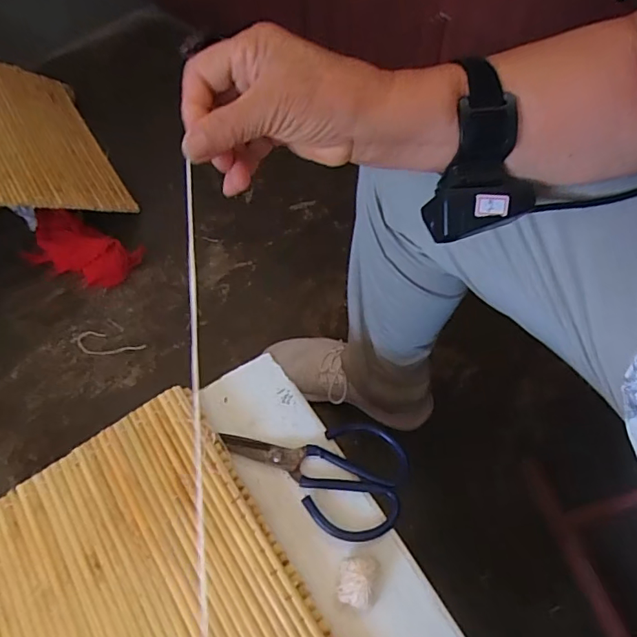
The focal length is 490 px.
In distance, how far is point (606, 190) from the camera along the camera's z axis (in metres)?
0.359

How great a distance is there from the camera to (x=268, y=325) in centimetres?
85.7

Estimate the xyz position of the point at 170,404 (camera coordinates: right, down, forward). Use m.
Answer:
(-0.145, 0.084, 0.487)

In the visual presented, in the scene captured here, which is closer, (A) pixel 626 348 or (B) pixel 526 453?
(A) pixel 626 348

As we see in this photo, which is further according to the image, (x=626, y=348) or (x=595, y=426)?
(x=595, y=426)

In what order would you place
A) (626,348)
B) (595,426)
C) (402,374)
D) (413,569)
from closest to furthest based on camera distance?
(626,348) → (413,569) → (402,374) → (595,426)

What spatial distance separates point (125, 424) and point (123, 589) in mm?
143

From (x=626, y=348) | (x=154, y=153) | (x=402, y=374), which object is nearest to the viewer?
(x=626, y=348)

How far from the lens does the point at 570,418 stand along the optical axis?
2.400ft

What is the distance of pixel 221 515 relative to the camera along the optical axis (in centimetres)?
43.8

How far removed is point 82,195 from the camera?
34.99 inches

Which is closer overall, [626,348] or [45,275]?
[626,348]

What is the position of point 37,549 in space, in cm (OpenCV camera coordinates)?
(-24.6, 20.2, 43.2)

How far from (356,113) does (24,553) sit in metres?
0.451

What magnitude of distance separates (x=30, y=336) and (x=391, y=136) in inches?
30.14

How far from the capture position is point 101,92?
1194 millimetres

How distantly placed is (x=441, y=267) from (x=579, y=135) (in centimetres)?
17.2

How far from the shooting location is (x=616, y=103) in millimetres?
307

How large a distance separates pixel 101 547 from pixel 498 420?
0.577m

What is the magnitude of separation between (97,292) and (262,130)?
2.297 feet

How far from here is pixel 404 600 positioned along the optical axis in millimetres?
426

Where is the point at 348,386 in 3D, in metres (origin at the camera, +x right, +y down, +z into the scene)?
(0.042, 0.094, 0.692)

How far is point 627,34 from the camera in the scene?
1.020 feet
